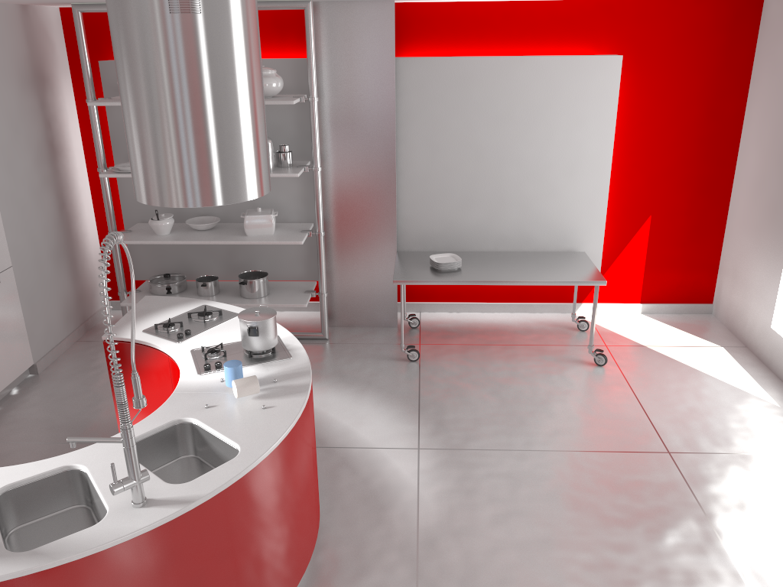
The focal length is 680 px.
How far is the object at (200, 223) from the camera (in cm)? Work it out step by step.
Endpoints: (185, 223), (219, 221)
Physical size ≈ 27.4 cm
Size in the image = √((219 - 185)² + (223 - 221)²) = 34 px
Distance from the camera = focal length × physical size / size in the image = 680 × 27.4 / 34 = 548.0 cm
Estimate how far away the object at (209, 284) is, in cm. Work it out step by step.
Endpoints: (196, 286), (219, 286)
Physical size ≈ 18.6 cm
Size in the image = 219 - 196 = 23 px
Distance from the camera = focal length × physical size / size in the image = 680 × 18.6 / 23 = 549.9 cm
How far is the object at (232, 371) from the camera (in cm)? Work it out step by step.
Endpoints: (231, 359), (231, 387)
Physical size ≈ 12.3 cm
Size in the image = 387 - 359 = 28 px
Distance from the camera = focal length × physical size / size in the image = 680 × 12.3 / 28 = 298.7 cm
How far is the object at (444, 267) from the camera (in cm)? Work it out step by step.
Endpoints: (430, 266), (461, 268)
Physical size ≈ 23.4 cm
Size in the image = √((461 - 430)² + (268 - 266)²) = 31 px
Distance from the camera = focal length × physical size / size in the image = 680 × 23.4 / 31 = 513.3 cm
